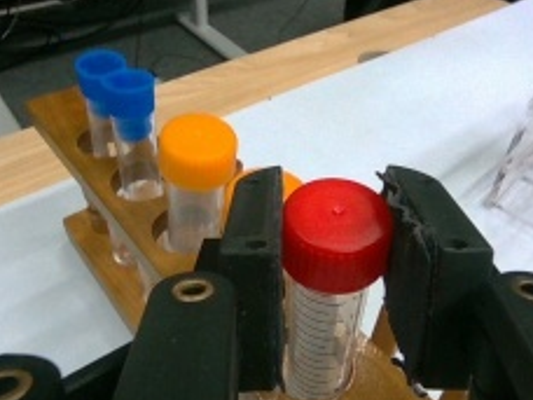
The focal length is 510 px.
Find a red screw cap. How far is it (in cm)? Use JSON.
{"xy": [335, 211], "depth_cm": 8.9}
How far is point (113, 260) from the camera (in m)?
0.244
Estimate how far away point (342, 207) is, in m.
0.090
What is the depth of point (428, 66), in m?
0.442
